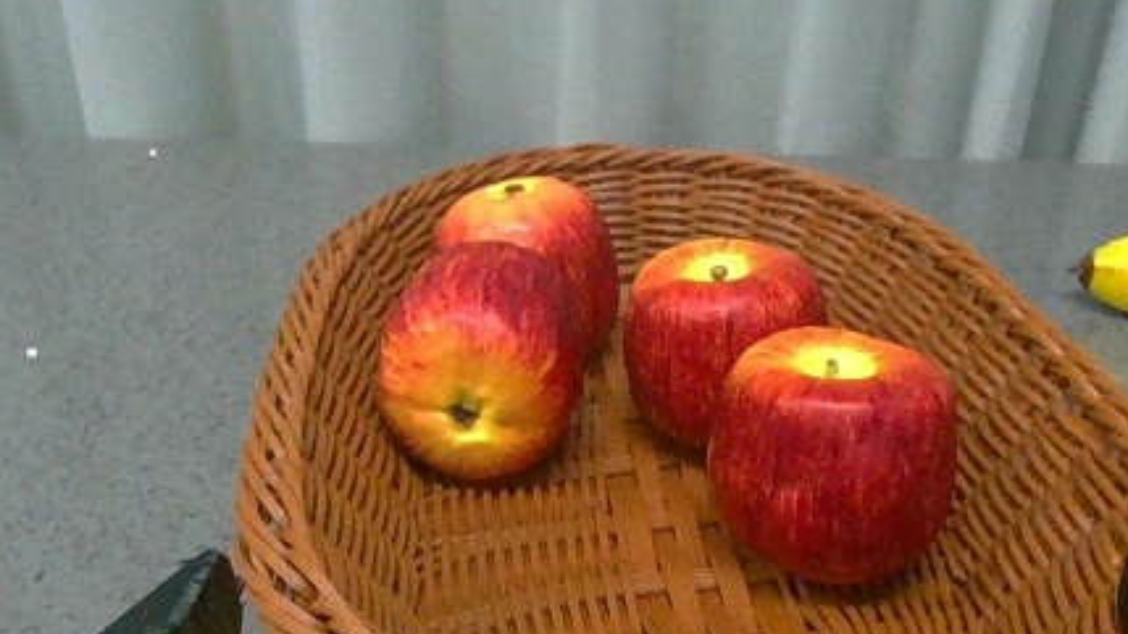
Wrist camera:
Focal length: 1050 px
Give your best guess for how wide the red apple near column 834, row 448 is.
6.6cm
